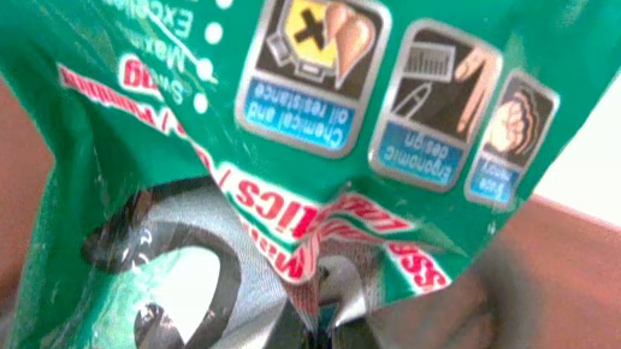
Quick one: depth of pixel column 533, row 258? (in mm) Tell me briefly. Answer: Roughly 561 mm from the viewpoint.
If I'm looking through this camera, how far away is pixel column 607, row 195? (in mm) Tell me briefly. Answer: Roughly 580 mm from the viewpoint.
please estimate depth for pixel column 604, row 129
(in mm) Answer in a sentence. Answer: Pixel column 604, row 129 sits about 517 mm away.
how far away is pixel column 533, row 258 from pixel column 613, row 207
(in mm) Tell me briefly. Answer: Roughly 164 mm in a straight line.
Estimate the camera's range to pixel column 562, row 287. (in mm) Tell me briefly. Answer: Somewhere near 529 mm.
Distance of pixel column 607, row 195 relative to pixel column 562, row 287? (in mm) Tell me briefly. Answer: approx 172 mm
